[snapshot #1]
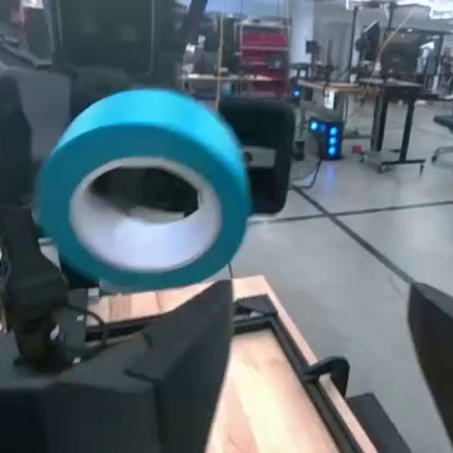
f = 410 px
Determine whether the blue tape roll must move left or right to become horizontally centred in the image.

right

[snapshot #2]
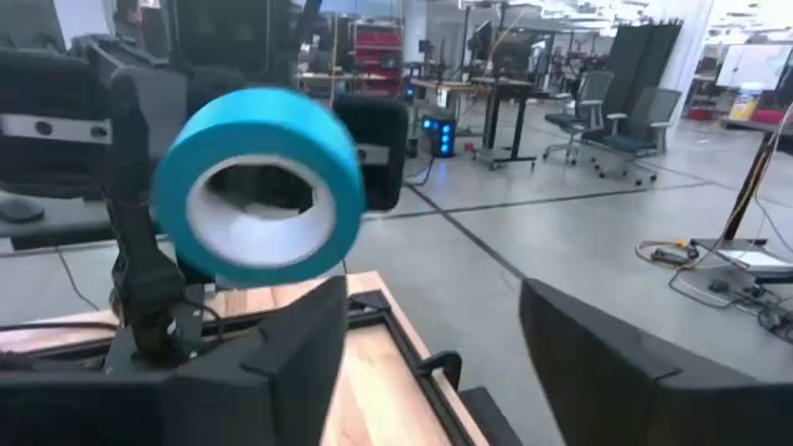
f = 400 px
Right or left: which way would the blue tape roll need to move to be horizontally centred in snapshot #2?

right

